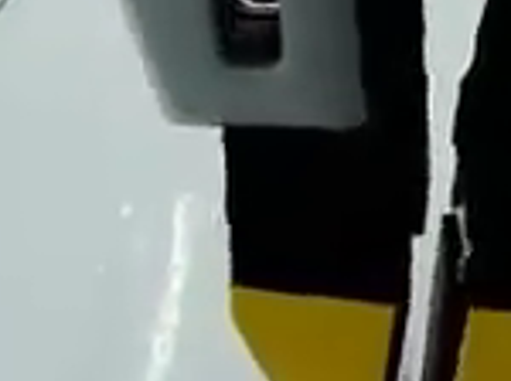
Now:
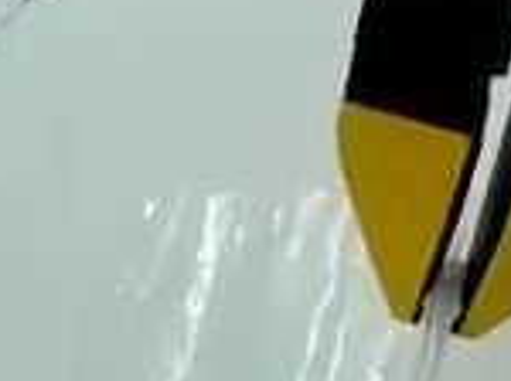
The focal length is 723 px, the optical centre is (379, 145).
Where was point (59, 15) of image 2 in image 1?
[26, 29]
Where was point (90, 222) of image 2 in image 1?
[69, 234]
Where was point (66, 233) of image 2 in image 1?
[47, 247]
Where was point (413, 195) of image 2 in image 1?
moved
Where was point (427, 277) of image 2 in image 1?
moved
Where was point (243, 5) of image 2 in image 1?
hidden
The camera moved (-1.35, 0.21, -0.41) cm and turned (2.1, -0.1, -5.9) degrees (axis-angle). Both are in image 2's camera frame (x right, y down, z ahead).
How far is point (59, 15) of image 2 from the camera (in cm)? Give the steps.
Same point in image 1: (26, 29)
Lens distortion: too large to triangulate
Depth ≈ 48.1 cm
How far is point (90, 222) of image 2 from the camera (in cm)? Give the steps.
Same point in image 1: (69, 234)
Lens distortion: too large to triangulate
Depth ≈ 32.0 cm
